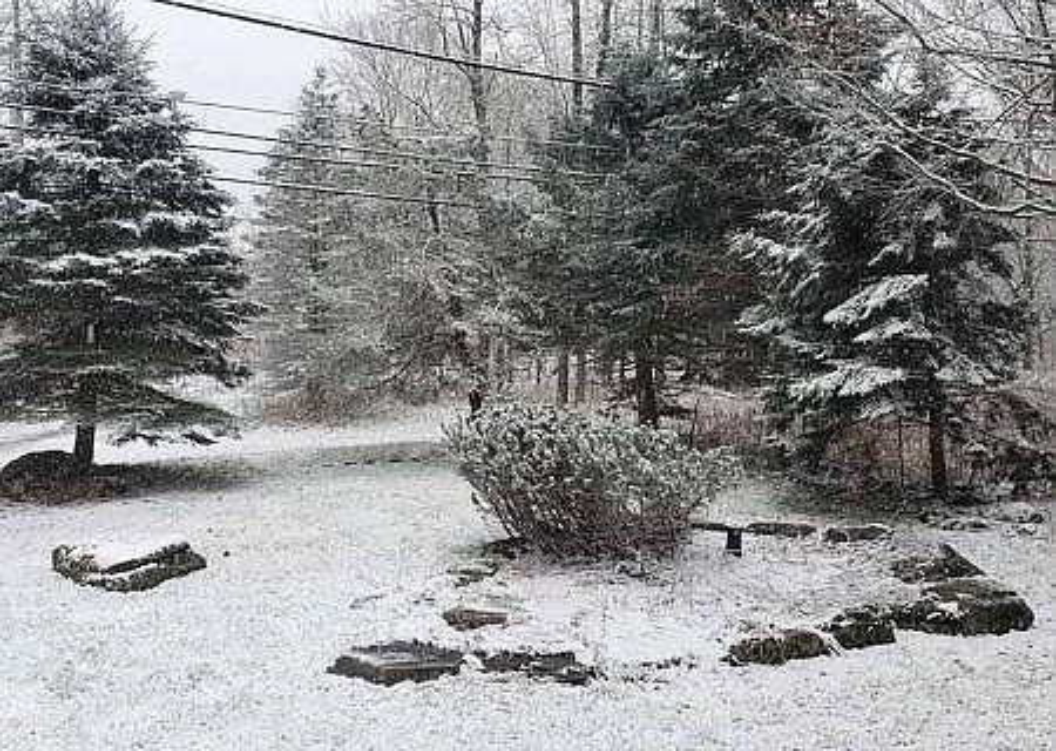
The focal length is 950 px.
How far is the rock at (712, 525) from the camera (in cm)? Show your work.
Edges: (690, 524), (729, 528)
Actual size ≈ 36.2 cm
Size in the image = √((729 - 690)² + (528 - 524)²) = 39 px
Distance = focal length · actual size / size in the image = 950 · 36.2 / 39 = 881.8 cm
